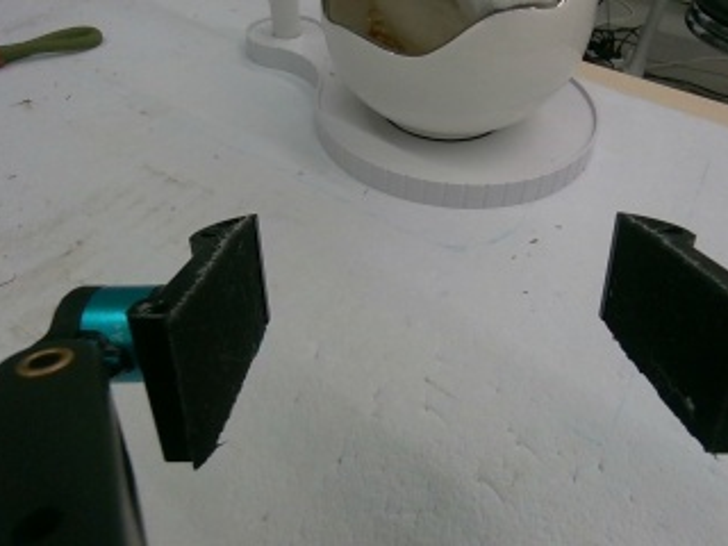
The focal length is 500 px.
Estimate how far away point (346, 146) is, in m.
0.261
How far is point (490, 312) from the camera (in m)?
0.206
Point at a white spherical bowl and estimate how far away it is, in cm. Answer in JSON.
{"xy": [453, 94], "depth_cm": 22.1}
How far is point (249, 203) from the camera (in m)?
0.247
